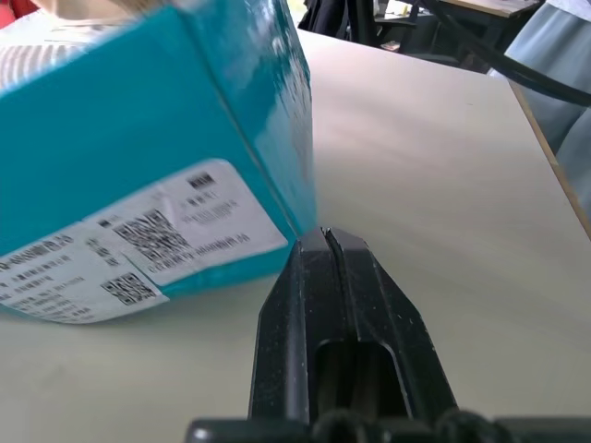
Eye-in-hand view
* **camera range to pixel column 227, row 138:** 96mm
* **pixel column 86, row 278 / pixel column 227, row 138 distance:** 87mm
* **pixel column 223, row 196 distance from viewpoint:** 112mm
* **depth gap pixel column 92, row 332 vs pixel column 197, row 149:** 65mm
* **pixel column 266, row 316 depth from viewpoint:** 68mm
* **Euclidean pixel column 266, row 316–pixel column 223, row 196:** 54mm
